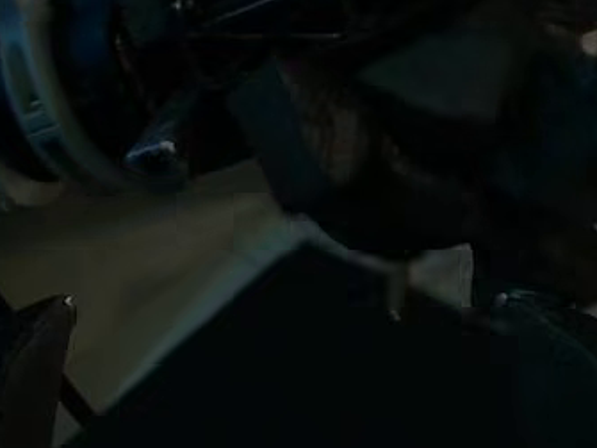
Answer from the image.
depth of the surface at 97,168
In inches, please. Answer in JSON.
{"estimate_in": 7}
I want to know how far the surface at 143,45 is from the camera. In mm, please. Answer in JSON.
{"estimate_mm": 156}
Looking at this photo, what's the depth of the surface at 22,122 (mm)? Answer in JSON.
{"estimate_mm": 175}
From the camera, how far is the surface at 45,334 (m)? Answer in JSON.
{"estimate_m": 0.10}
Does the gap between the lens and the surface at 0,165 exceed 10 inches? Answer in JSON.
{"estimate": false}
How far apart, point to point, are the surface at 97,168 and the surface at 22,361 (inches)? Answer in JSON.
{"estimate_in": 4}
